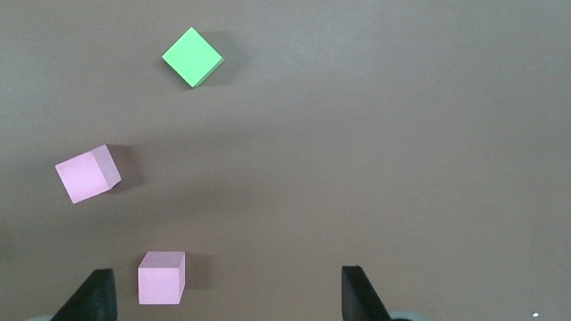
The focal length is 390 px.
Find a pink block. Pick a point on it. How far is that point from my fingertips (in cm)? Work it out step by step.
Where the fingertips would meet: at (229, 272), depth ≈ 16.4 cm
Pink block: at (88, 175), depth ≈ 55.6 cm
Forward = object depth - fingertip depth = 55.6 - 16.4 = 39.2 cm
Right of the fingertips ≈ -23.2 cm
Down from the fingertips ≈ 0.2 cm
Total distance = √(forward² + right² + down²) = √(39.2² + (-23.2)² + 0.2²) = 45.6 cm
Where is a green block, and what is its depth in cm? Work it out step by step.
Position in the image: (191, 57)
Edges: (177, 42), (209, 74)
Apparent size = √((209 - 177)² + (74 - 42)²) = 45 px
Real size ≈ 6.4 cm
Distance from the camera = focal length × real size / apparent size = 390 × 6.4 / 45 = 55.5 cm
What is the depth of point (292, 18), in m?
0.592
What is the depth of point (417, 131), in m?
0.617
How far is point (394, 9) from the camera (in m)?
0.591
